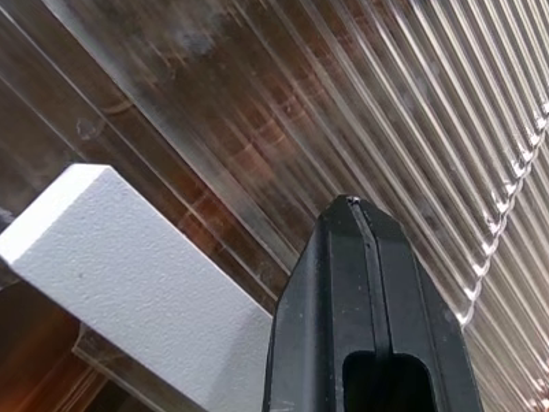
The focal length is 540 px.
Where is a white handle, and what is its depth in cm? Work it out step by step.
Position in the image: (137, 282)
Opposite edges: (117, 345), (201, 252)
Apparent span = sqrt((201 - 117)^2 + (345 - 252)^2) = 125 px
Actual span ≈ 1.7 cm
Distance from the camera = focal length * actual span / apparent span = 540 * 1.7 / 125 = 7.3 cm
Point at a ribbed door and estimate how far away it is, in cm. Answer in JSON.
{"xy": [425, 48], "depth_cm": 14.2}
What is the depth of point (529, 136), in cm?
17.9
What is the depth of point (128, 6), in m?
0.09
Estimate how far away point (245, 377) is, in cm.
8.7
